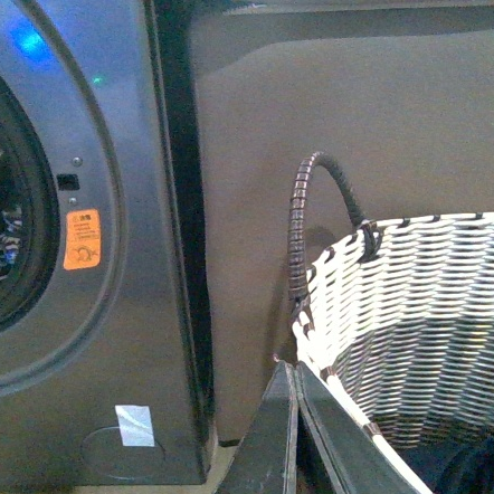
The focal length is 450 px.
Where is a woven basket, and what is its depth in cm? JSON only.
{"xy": [450, 326], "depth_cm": 47.4}
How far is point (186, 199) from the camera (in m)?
0.436
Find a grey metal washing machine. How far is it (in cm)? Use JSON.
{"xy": [48, 358], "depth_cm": 50.7}
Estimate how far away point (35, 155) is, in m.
0.393
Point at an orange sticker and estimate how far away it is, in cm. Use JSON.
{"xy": [83, 240], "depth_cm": 43.0}
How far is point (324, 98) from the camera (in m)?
0.376
